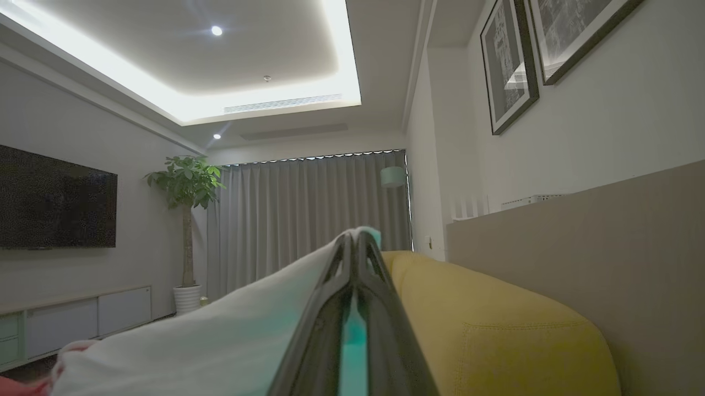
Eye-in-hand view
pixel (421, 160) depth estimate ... 2.61m
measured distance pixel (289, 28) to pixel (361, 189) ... 2.22m
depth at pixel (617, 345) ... 0.47m
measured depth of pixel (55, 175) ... 2.11m
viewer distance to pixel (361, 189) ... 4.02m
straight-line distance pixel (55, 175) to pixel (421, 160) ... 3.15m
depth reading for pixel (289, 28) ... 2.24m
